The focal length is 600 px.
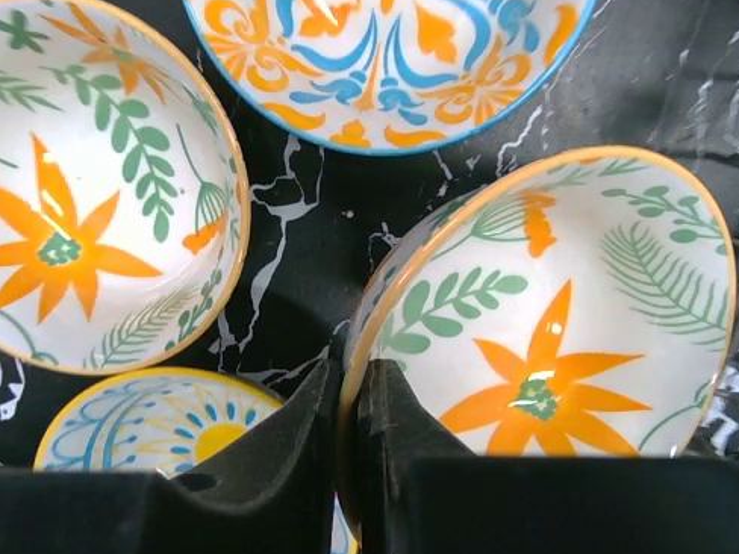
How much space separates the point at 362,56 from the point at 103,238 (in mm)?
124

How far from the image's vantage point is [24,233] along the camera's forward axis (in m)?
0.23

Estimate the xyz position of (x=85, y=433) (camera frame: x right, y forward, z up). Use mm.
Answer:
(-107, 224, -59)

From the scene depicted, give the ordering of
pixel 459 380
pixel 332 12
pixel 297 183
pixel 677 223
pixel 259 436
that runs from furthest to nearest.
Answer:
pixel 297 183 > pixel 332 12 > pixel 459 380 > pixel 677 223 > pixel 259 436

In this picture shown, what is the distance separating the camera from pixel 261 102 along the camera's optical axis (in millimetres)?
178

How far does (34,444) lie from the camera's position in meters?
0.28

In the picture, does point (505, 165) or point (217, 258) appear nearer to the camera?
point (217, 258)

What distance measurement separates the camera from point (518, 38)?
0.19m

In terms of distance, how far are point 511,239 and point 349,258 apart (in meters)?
0.08

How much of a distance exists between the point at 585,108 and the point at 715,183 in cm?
5.8

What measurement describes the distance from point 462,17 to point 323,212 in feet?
0.29

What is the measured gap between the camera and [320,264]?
0.25 m

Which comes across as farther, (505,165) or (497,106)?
(505,165)

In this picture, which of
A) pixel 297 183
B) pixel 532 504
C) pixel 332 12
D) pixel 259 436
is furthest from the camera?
pixel 297 183

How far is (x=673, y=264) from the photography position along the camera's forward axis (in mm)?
172

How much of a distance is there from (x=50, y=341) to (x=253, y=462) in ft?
0.54

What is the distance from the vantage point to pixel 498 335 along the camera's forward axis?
189 millimetres

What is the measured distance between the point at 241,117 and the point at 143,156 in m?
0.04

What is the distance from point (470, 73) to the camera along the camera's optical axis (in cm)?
19.8

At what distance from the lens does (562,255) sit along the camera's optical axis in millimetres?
183

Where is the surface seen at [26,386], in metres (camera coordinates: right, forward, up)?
(-0.157, 0.274, -0.050)

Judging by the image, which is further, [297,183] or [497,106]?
[297,183]

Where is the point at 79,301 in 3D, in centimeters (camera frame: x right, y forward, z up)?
(-11.1, 23.0, -1.0)
